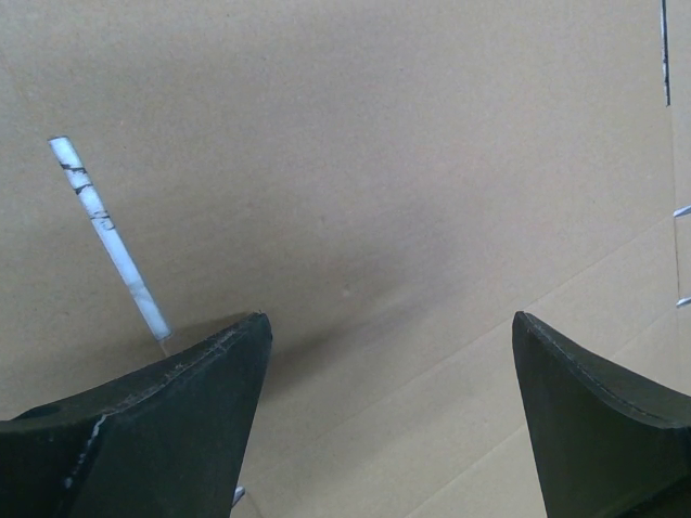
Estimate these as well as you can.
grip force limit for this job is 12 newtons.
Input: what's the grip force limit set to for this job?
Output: the grip force limit is 12 newtons.
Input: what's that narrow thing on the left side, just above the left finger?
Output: a thin whitish strip with dark marks
Input: Robot self-check: advance 10 centimetres in gripper direction; still short of the cardboard at pixel (381,160)? Format: JSON
Output: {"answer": false}
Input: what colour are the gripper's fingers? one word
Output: black
Input: What lateral correction lines the TCP up with the cardboard at pixel (381,160) (centimetres)? Format: JSON Use signs: + is right.
Output: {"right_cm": -0.3}
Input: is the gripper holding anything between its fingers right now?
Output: no, there's nothing between its fingers.
